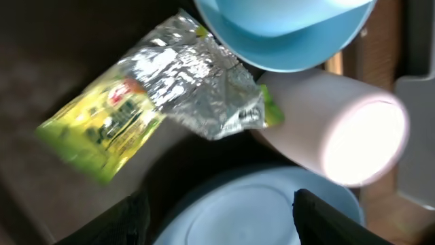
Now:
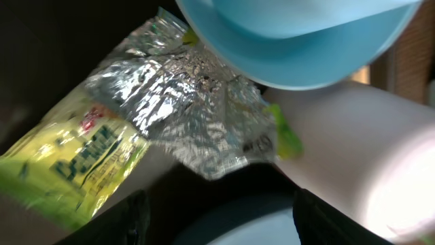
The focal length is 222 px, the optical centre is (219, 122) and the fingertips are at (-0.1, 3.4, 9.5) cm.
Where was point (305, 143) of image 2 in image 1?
[286, 115]
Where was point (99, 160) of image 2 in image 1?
[122, 128]
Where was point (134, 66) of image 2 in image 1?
[156, 52]
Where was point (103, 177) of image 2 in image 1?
[125, 142]
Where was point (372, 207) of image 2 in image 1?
[329, 157]
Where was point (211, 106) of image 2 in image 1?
[214, 88]
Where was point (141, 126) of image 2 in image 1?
[157, 103]
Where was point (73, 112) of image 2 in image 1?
[106, 87]
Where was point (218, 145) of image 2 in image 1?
[219, 117]
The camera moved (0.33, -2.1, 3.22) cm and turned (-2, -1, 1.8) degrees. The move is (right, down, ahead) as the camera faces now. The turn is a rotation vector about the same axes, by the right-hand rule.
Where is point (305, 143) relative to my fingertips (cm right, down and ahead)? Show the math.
Match in image 1: (286, 115)
Lens distortion: small
Without the rotation = (286, 115) rotated by (2, 1, -1.8) degrees = (290, 105)
Shift in y = 105 - 143 = -38 px
Pixels from centre = 105 - 122 = -17 px
Depth = (focal length · move down - pixels from centre · move ahead) / shift = (222 · (-2.1) - (-17) · 3.22) / (-38) = (-466.2 - (-54.74)) / (-38) = -411.46 / (-38) = 10.8 cm
Right of the camera = (x - centre x) · depth / focal length = (305 - 219) · 10.8 / 222 = 4.2 cm
Down from the camera = (y - centre y) · depth / focal length = (143 - 122) · 10.8 / 222 = 1.0 cm
From the fingertips = (right, down, depth) - fingertips = (4.2, 1.0, 10.8) - (-0.1, 3.4, 9.5) = (4.3, -2.4, 1.3) cm
Between the fingers? no
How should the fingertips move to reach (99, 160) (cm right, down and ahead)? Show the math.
Match in image 1: (122, 128)
Lens distortion: small
Without the rotation = (122, 128) rotated by (2, 1, -1.8) degrees = (127, 123)
Shift in y = 123 - 160 = -37 px
Pixels from centre = 123 - 122 = 1 px
Depth = (focal length · move down - pixels from centre · move ahead) / shift = (222 · (-2.1) - 1 · 3.22) / (-37) = (-466.2 - 3.22) / (-37) = -469.42 / (-37) = 12.7 cm
Right of the camera = (x - centre x) · depth / focal length = (99 - 219) · 12.7 / 222 = -6.9 cm
Down from the camera = (y - centre y) · depth / focal length = (160 - 122) · 12.7 / 222 = 2.2 cm
From the fingertips = (right, down, depth) - fingertips = (-6.9, 2.2, 12.7) - (-0.1, 3.4, 9.5) = (-6.8, -1.2, 3.2) cm
Between the fingers? no
